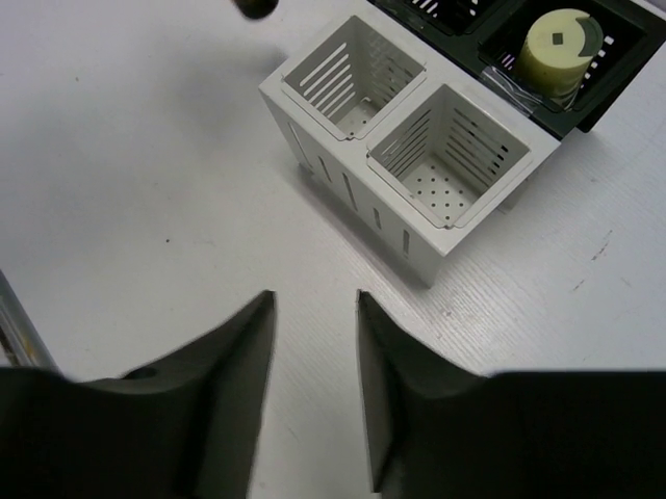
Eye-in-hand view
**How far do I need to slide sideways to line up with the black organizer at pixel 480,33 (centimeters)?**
Close to 10.8 centimeters to the right.

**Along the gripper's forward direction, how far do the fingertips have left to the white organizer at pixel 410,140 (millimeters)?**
I'd say 190 millimeters.

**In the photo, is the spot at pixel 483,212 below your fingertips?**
No.

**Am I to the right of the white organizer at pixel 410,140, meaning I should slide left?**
no

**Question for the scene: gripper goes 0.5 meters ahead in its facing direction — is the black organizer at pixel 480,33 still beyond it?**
no

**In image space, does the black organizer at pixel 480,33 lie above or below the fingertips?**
The black organizer at pixel 480,33 appears above the fingertips in the photo.

